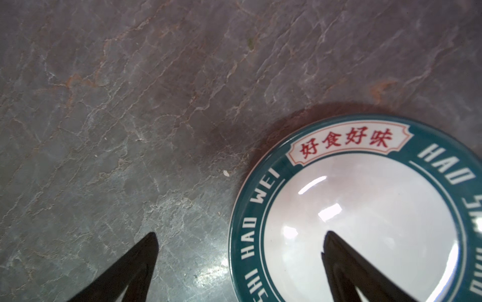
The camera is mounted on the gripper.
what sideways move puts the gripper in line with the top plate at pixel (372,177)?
101 mm right

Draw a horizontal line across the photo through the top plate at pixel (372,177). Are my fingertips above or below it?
below

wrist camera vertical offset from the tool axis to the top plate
12 mm up

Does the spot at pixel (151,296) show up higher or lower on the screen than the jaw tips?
lower

